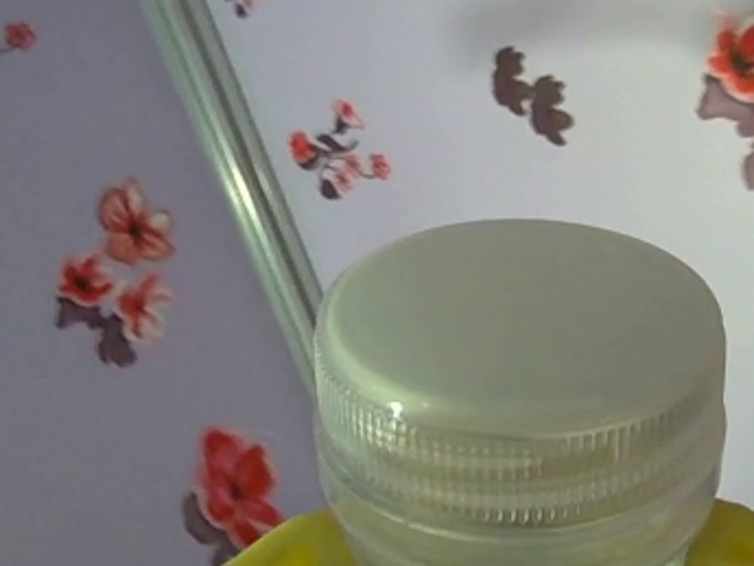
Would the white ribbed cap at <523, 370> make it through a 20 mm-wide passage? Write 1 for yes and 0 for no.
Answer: 0
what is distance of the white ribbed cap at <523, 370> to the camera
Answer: In camera coordinates, the white ribbed cap at <523, 370> has a depth of 0.076 m.
